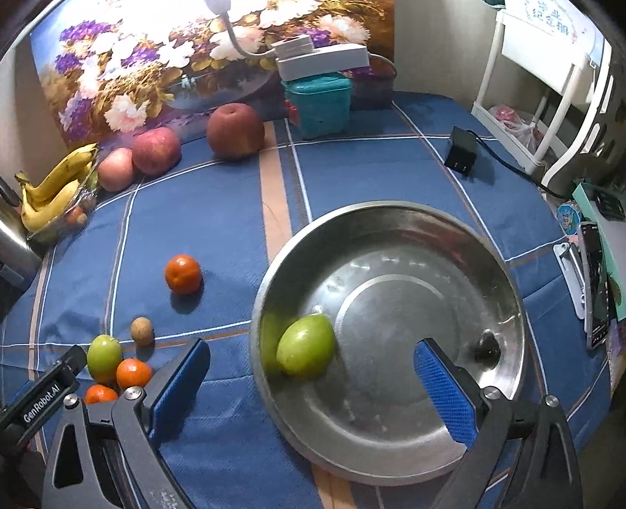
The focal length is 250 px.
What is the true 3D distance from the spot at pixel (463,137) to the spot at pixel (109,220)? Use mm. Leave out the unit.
518
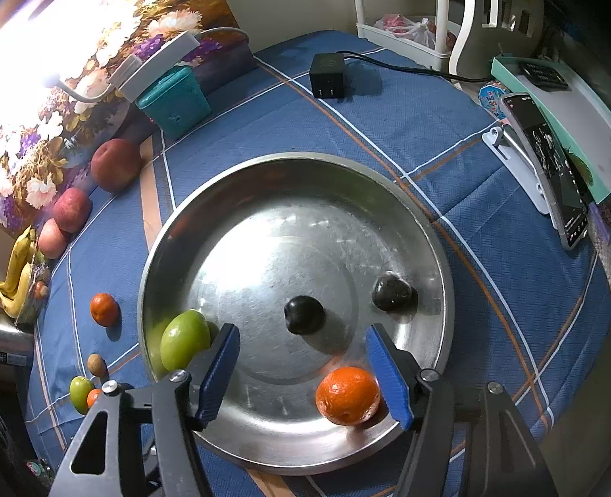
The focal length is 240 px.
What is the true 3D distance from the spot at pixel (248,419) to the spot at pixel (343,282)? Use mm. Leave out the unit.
129
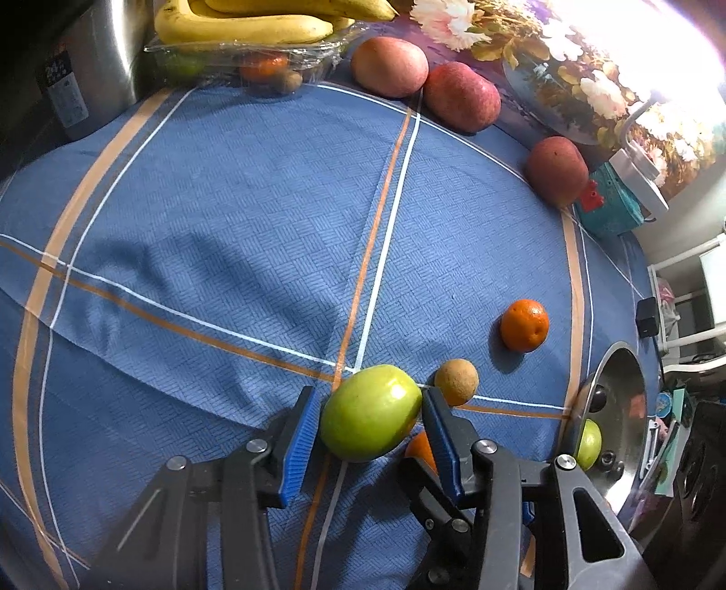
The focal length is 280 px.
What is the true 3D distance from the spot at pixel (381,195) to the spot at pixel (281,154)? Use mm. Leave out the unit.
75
